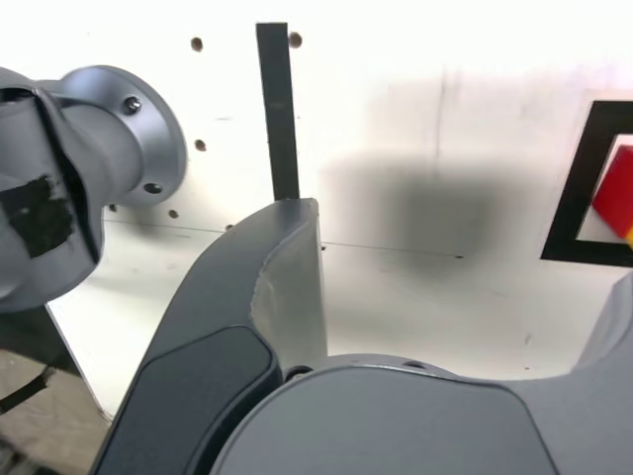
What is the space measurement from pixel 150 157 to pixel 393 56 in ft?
0.579

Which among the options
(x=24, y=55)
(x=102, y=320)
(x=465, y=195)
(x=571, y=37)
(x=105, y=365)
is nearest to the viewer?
(x=571, y=37)

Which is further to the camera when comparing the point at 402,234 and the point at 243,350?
the point at 402,234

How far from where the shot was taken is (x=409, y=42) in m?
0.214

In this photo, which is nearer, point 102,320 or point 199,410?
point 199,410

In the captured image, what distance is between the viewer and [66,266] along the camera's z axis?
0.711 ft

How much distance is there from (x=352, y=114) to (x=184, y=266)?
203mm

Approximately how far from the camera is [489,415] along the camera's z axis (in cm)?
5.2

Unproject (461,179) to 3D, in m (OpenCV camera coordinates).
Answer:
(0.096, -0.038, 0.249)

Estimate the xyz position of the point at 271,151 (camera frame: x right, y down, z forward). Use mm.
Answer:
(-29, -60, 269)

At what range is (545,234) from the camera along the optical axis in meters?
0.255

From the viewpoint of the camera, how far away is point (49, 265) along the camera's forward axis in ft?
0.682

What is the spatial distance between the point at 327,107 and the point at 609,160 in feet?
0.555

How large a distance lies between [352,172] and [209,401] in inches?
8.54

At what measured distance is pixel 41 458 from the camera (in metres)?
2.658

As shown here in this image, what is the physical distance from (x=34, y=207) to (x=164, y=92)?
11.7cm

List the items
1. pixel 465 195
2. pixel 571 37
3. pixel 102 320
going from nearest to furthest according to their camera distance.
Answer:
1. pixel 571 37
2. pixel 465 195
3. pixel 102 320

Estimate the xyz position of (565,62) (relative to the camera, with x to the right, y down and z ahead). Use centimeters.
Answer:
(13.4, -9.3, 20.3)

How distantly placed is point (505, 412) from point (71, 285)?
239mm

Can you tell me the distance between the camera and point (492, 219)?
0.258m

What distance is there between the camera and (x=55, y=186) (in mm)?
204

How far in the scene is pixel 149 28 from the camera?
243mm
